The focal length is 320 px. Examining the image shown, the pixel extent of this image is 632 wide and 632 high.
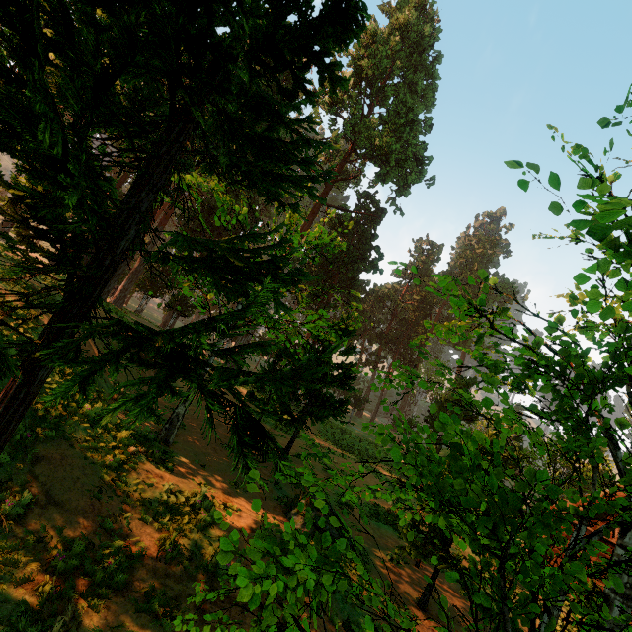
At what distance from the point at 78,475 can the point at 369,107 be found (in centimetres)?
4459

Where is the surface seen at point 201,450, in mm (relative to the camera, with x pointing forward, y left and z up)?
(14320, 5169, -6109)

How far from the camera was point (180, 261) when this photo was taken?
569 cm

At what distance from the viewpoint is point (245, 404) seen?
5.02 metres

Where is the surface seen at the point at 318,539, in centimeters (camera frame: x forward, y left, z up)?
(333, -3, -236)

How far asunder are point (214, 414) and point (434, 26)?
53.8 metres

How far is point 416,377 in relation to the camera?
4934 millimetres

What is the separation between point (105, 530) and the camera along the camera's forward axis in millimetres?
6969

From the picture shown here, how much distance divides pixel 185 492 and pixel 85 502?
8.80ft

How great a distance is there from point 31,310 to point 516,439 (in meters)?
35.6

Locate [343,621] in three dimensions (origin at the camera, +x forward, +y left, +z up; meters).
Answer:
(7.40, -0.64, -7.16)

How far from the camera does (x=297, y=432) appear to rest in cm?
1650

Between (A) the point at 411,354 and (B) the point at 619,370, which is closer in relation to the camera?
(B) the point at 619,370

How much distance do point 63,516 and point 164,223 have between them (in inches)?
1221

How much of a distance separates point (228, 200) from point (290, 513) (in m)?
12.9

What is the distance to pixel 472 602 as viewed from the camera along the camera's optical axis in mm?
2488

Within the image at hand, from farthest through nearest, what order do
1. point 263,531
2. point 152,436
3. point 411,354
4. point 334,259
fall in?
1. point 411,354
2. point 334,259
3. point 152,436
4. point 263,531

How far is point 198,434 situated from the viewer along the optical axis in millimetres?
16078

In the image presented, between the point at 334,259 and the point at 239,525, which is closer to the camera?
the point at 239,525

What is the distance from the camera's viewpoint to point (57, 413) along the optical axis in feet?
27.9

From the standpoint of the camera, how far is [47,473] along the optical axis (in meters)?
7.43

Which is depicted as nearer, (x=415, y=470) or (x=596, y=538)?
(x=415, y=470)

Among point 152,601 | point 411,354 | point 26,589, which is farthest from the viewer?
point 411,354
